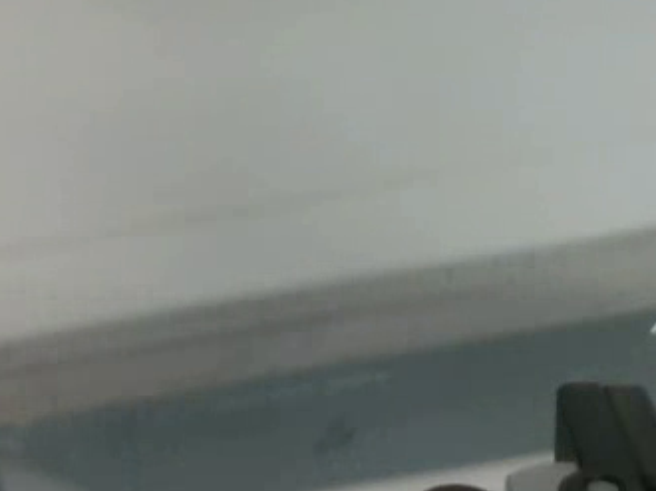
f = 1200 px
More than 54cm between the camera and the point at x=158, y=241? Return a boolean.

False

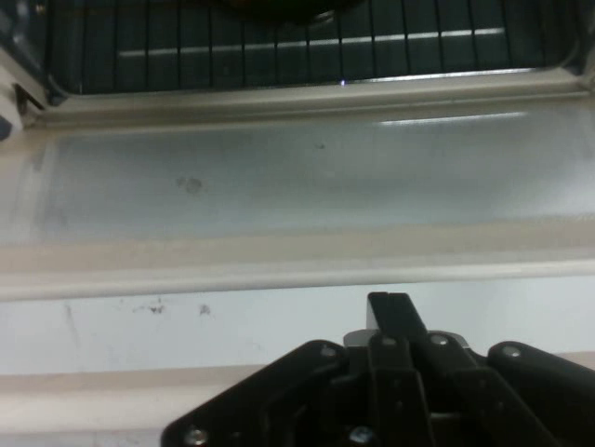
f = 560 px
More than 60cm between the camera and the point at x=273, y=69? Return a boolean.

False

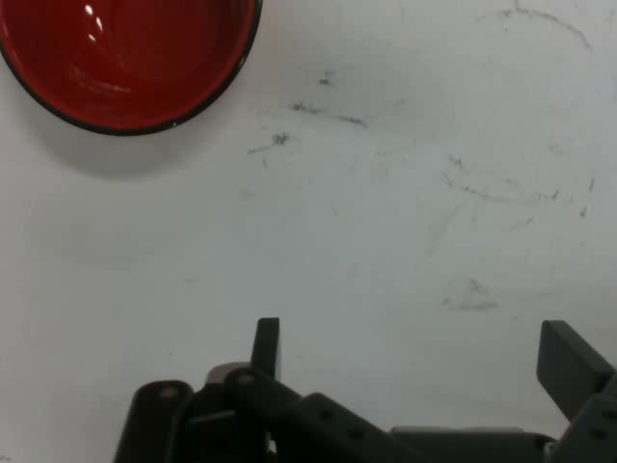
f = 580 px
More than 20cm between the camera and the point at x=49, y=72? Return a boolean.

True

